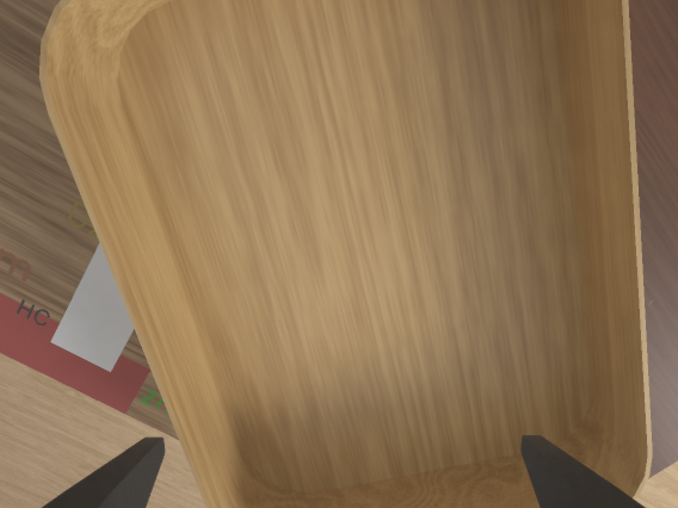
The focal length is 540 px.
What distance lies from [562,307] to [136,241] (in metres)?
0.223

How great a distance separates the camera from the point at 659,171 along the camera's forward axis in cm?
27.4

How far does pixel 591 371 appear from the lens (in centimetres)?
30.4

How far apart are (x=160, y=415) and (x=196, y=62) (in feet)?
0.662

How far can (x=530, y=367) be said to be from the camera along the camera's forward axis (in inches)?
12.02

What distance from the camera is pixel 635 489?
0.834 feet

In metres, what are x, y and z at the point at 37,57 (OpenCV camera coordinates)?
(-0.143, -0.093, 0.268)

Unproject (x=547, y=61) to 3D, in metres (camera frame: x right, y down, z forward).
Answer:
(0.099, -0.092, 0.257)

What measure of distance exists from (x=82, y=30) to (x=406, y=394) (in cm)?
23.9

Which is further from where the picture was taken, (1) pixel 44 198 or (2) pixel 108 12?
(1) pixel 44 198

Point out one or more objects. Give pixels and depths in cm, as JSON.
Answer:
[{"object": "bin", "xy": [368, 230], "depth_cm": 28.4}]

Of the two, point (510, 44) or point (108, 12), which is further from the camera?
point (510, 44)

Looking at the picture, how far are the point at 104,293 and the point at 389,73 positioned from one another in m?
0.193

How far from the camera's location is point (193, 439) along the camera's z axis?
0.855 feet

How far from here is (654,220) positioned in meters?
0.281

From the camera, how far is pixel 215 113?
26.9 centimetres

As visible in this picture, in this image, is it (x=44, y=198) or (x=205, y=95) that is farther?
(x=44, y=198)

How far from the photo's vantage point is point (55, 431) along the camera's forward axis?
1.296 meters
